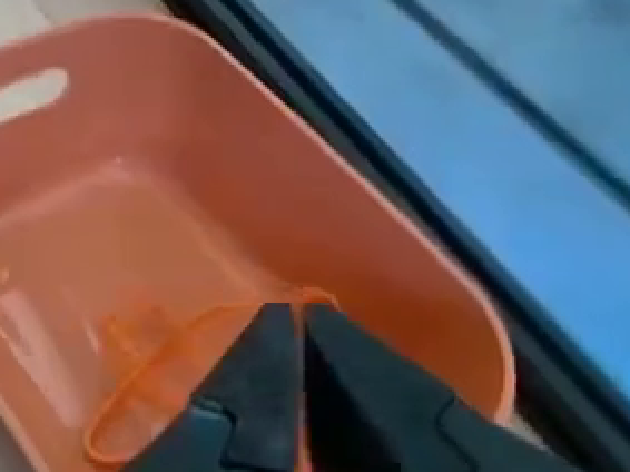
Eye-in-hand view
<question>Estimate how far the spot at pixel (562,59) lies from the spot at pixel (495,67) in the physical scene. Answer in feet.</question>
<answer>0.7 feet.</answer>
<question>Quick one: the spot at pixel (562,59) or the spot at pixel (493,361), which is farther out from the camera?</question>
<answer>The spot at pixel (562,59).</answer>
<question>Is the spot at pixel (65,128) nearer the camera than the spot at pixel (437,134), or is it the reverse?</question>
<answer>The spot at pixel (65,128).</answer>
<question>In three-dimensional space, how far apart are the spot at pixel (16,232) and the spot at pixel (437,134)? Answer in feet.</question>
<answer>4.6 feet.</answer>
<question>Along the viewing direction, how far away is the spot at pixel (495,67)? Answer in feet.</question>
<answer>5.8 feet.</answer>
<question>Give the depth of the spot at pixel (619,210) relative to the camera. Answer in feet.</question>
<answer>5.2 feet.</answer>
